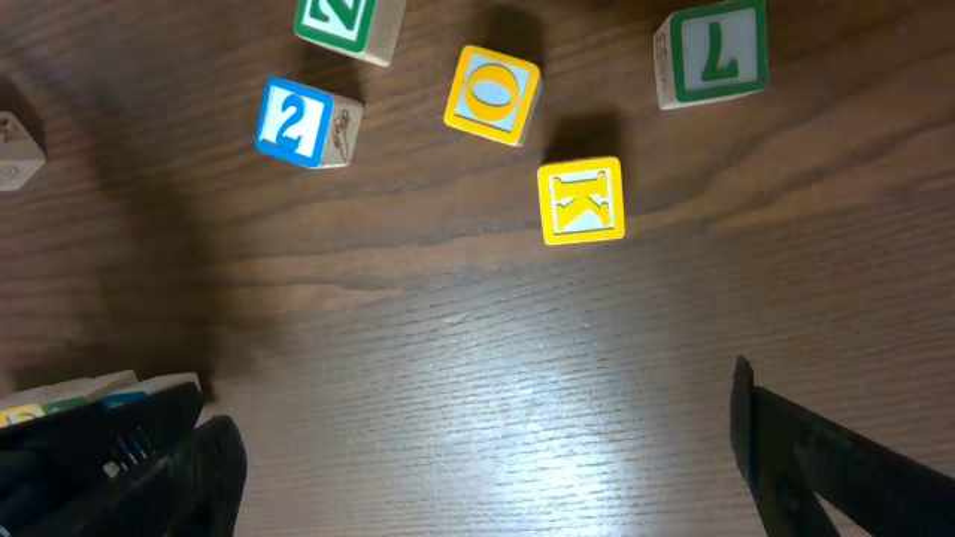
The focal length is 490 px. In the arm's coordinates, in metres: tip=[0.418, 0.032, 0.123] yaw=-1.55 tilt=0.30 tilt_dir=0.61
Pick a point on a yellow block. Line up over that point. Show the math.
Yellow block: at (582, 184)
Where the gripper would land: (523, 291)
Gap right in the image: about 0.024 m
Gap up in the image: about 0.050 m
Image right, in the arm's axes = (cos(yaw), sin(yaw)) = (cos(-1.55), sin(-1.55)) = (0.021, -1.000)
Image up, in the arm's axes = (-sin(yaw), cos(yaw)) = (1.000, 0.021)
Move = gap right * image right + gap up * image up = 0.024 * (0.021, -1.000) + 0.050 * (1.000, 0.021) = (0.051, -0.023) m
Target = tip + move = (0.418, 0.032) + (0.051, -0.023) = (0.469, 0.009) m
Distance to move = sqrt(0.051^2 + (-0.023)^2) = 0.056 m
Already lined up (within 0.02 m)? 0.056 >= 0.02, so no
